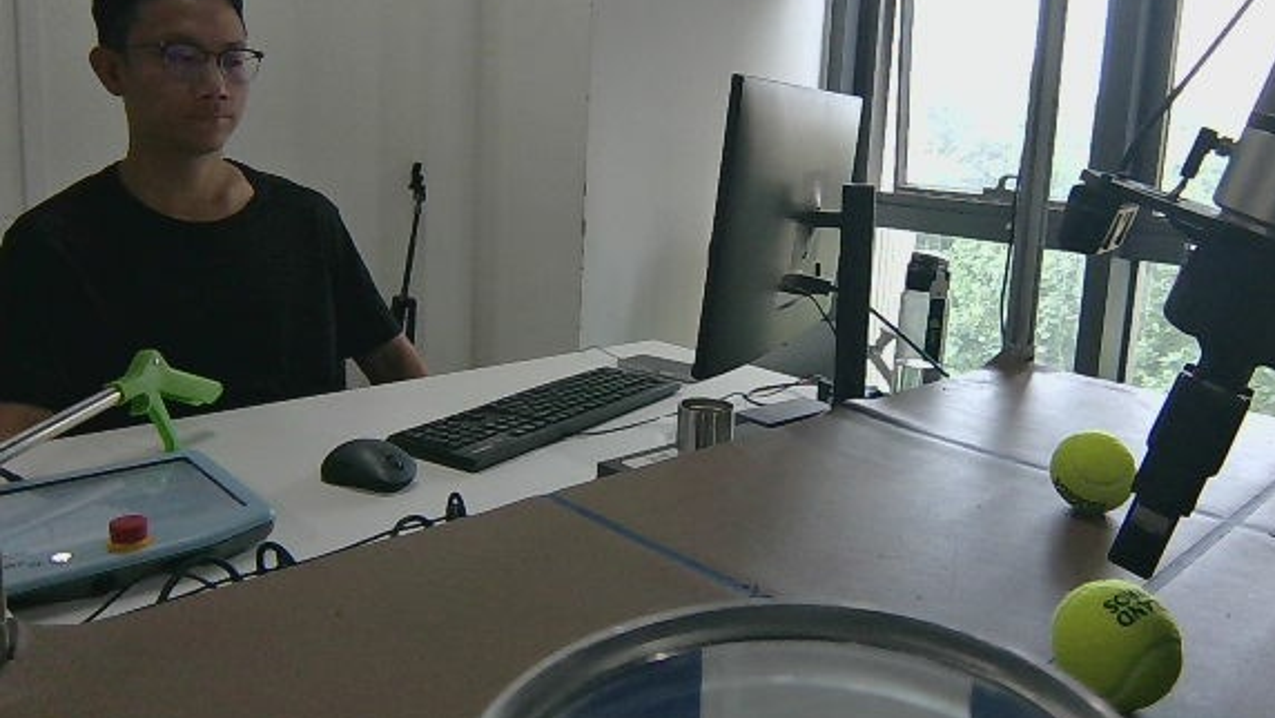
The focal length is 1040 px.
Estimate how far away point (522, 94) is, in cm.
253.3
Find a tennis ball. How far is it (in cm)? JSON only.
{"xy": [1117, 641], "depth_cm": 53.9}
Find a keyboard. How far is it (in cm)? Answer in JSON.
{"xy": [473, 440], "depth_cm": 121.0}
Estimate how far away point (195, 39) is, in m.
1.353
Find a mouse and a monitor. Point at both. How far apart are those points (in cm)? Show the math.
Mouse: pixel (373, 464), depth ≈ 110.0 cm
Monitor: pixel (790, 134), depth ≈ 117.7 cm
Offset across the image ≈ 57.5 cm
Depth offset = 117.7 − 110.0 = 7.7 cm
Straight-line distance = √(offset across the image² + depth offset²) = √(57.5² + 7.7²) = 58.0 cm
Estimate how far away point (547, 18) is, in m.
2.459
